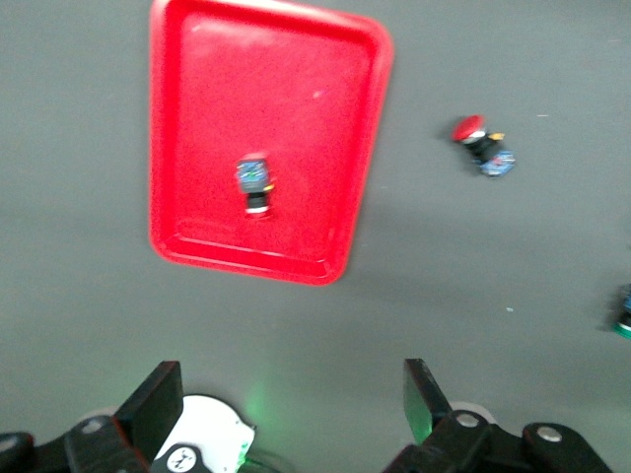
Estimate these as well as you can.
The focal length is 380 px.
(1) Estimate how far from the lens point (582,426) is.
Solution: 65.7 centimeters
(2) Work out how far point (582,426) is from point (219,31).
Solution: 83.3 centimeters
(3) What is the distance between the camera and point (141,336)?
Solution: 60.1 centimeters
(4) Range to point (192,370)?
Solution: 62.4 centimeters
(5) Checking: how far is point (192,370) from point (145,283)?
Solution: 16.8 centimeters
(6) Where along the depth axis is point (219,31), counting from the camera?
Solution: 43.9 centimeters
